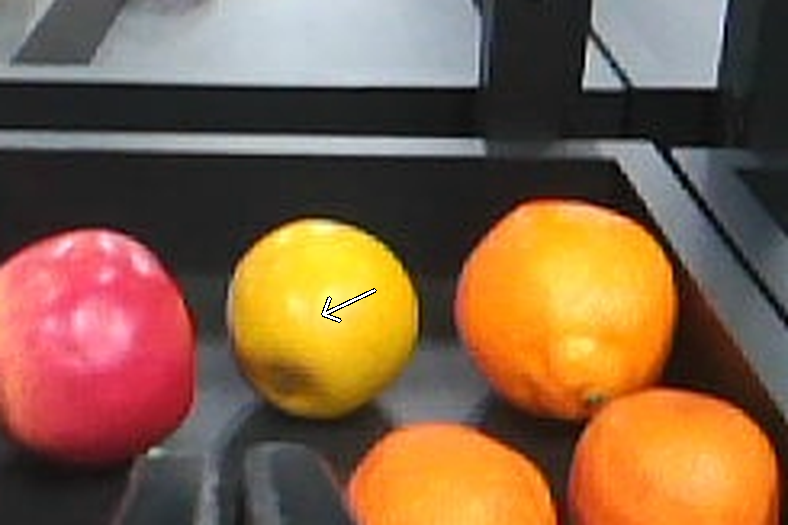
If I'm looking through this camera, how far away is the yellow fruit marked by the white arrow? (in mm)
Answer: 678 mm
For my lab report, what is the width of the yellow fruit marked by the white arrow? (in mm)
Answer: 84 mm
